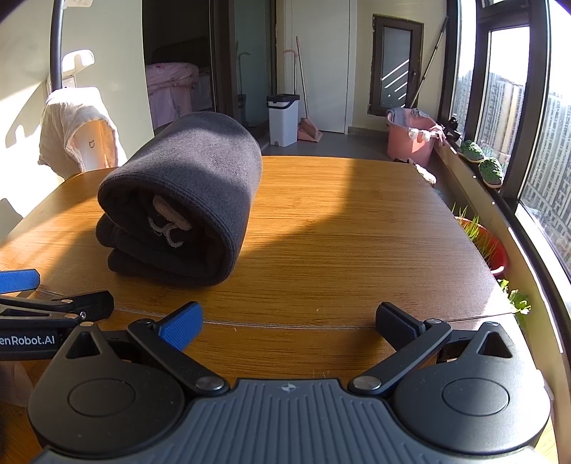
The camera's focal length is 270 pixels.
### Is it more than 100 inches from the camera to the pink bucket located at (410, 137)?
No.

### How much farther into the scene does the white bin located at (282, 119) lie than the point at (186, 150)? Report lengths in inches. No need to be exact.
65 inches.

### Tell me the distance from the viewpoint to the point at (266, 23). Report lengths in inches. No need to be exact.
68 inches.

